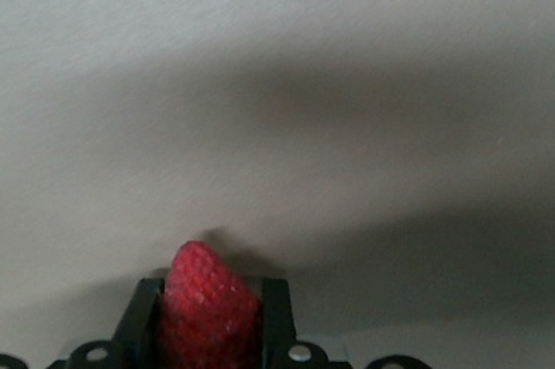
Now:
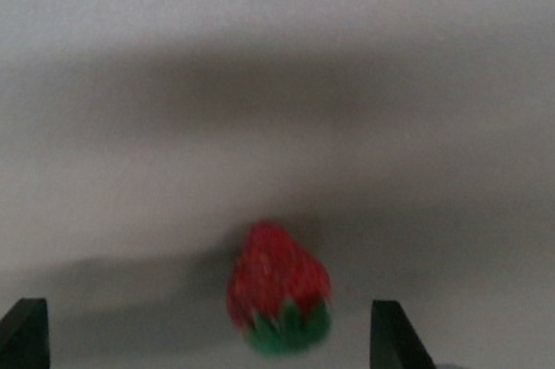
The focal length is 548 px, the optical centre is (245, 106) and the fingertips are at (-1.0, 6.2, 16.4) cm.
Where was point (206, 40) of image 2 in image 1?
[260, 48]
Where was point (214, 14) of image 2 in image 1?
[267, 19]
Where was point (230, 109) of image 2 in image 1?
[294, 122]
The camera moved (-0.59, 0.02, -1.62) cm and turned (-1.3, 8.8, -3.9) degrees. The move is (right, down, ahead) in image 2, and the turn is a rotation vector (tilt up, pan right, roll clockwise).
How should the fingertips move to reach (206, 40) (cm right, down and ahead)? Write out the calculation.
Match in image 1: (260, 48)
Lens distortion: small
With the camera's turn undone = (260, 48) rotated by (1.3, -8.8, 3.9) degrees = (180, 33)
Parallax in x = 180 - 206 = -26 px
Pixels from centre = 180 - 245 = -65 px
Depth = (focal length × move right - pixels from centre × move ahead) / parallax = (548 × (-0.59) - (-65) × (-1.62)) / (-26) = (-323.32 - 105.3) / (-26) = -428.62 / (-26) = 16.5 cm
Right of the camera = (x - centre x) × depth / focal length = (206 - 245) × 16.5 / 548 = -1.2 cm
Down from the camera = (y - centre y) × depth / focal length = (40 - 106) × 16.5 / 548 = -2.0 cm
From the fingertips = (right, down, depth) - fingertips = (-1.2, -2.0, 16.5) - (-1.0, 6.2, 16.4) = (-0.2, -8.2, 0.1) cm
Would the fingertips close on that exact spot? no
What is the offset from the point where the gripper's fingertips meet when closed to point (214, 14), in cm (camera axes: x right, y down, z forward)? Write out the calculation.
Match in image 1: (267, 19)
Lens distortion: small
With the camera's turn undone = (267, 19) rotated by (1.3, -8.8, 3.9) degrees = (189, 5)
Parallax in x = 189 - 214 = -25 px
Pixels from centre = 189 - 245 = -56 px
Depth = (focal length × move right - pixels from centre × move ahead) / parallax = (548 × (-0.59) - (-56) × (-1.62)) / (-25) = (-323.32 - 90.72) / (-25) = -414.04 / (-25) = 16.6 cm
Right of the camera = (x - centre x) × depth / focal length = (214 - 245) × 16.6 / 548 = -0.9 cm
Down from the camera = (y - centre y) × depth / focal length = (14 - 106) × 16.6 / 548 = -2.8 cm
From the fingertips = (right, down, depth) - fingertips = (-0.9, -2.8, 16.6) - (-1.0, 6.2, 16.4) = (0.1, -9.0, 0.2) cm
Would the fingertips close on that exact spot? no
